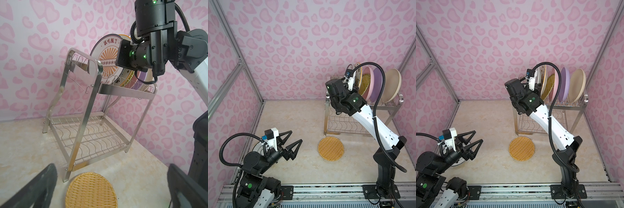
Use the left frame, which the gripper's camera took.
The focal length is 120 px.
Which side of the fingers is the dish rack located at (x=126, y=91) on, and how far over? 5.2 centimetres right.
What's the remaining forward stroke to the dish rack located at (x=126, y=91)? 31.7 centimetres.
